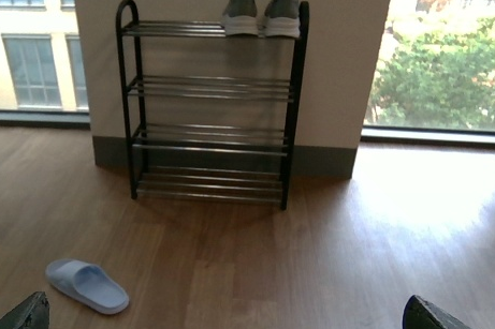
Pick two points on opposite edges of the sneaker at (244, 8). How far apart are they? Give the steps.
Real span ≈ 7.9 cm
Edges: (226, 8), (256, 8)
Apparent span = 256 − 226 = 30 px
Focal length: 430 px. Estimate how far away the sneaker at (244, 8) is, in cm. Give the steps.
Distance from the camera = focal length × real span ÷ apparent span = 430 × 7.9 ÷ 30 = 113.2 cm
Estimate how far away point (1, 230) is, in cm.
112.7
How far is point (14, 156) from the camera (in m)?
1.518
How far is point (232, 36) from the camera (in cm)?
114.3
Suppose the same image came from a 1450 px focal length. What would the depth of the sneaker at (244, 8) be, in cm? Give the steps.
Distance from the camera = focal length × real span ÷ apparent span = 1450 × 7.9 ÷ 30 = 381.8 cm
